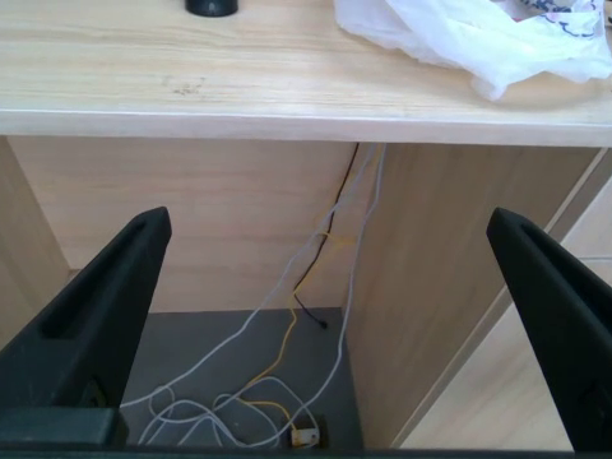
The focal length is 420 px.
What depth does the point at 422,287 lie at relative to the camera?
0.72 meters

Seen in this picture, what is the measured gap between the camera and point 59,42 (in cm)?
33.9

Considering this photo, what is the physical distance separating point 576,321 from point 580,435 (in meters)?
0.02

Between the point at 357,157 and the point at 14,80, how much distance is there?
0.72m

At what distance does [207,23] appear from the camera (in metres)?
0.39

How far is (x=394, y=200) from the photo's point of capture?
85.4 centimetres

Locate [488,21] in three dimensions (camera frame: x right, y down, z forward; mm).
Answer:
(134, -152, 311)

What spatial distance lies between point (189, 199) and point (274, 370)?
54.6 cm

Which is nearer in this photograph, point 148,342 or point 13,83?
point 13,83

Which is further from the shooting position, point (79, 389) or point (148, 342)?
point (148, 342)

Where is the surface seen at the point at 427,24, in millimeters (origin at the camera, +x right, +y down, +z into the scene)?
(86, -145, 301)

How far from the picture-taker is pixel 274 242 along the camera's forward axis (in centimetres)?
110.7

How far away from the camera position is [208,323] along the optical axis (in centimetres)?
127.4

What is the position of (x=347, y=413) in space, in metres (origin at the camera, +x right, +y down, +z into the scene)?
(0.113, 0.501, 1.134)

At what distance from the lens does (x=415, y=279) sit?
75.0 cm

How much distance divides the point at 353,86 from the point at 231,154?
0.62m

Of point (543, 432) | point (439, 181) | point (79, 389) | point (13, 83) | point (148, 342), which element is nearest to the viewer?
point (79, 389)

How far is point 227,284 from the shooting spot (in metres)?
1.22

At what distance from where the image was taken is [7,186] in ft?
2.70

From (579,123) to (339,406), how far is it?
1.02 meters

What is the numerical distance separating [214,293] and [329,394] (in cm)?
43.7

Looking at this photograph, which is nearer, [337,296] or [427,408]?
[427,408]

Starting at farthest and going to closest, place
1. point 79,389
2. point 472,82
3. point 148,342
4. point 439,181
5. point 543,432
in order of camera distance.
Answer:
point 148,342, point 543,432, point 439,181, point 472,82, point 79,389
